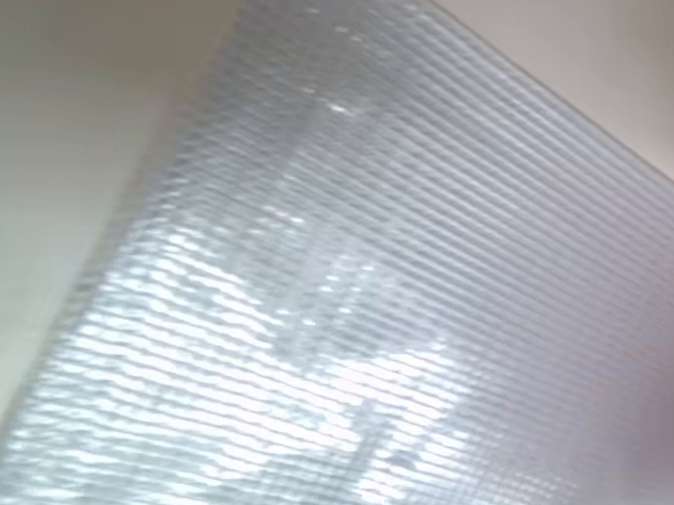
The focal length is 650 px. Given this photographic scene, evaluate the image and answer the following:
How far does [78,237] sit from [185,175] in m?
0.022

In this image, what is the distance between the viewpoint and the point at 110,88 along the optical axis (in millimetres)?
135

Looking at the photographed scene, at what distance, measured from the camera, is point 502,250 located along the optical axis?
6.51 inches

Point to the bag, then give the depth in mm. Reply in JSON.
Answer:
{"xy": [351, 307], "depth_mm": 161}

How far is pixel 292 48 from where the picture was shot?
0.138 metres

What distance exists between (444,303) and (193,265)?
60 millimetres

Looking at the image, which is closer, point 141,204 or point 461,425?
point 141,204

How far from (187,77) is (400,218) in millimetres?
54

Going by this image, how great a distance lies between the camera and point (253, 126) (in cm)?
14.2

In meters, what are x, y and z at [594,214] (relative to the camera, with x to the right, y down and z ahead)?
(0.071, -0.009, 0.168)

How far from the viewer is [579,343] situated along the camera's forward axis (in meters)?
0.181

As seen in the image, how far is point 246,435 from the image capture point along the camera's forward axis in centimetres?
16.6

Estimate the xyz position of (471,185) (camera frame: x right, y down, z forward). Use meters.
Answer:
(0.034, -0.016, 0.157)

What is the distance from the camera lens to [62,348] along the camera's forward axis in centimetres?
15.0

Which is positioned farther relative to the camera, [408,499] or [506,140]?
[408,499]

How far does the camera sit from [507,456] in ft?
0.618

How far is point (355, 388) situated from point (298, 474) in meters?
0.024
